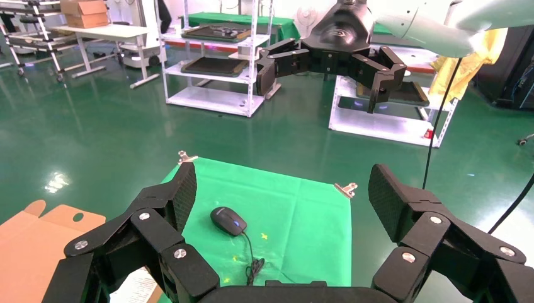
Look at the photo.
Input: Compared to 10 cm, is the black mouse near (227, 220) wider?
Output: No
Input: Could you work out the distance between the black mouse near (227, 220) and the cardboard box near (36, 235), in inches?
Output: They're about 18.3 in apart.
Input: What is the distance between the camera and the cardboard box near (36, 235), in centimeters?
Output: Approximately 66.4 cm.
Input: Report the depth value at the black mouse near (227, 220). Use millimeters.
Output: Depth: 722 mm.
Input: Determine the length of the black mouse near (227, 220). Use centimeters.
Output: It comes to about 9.7 cm.
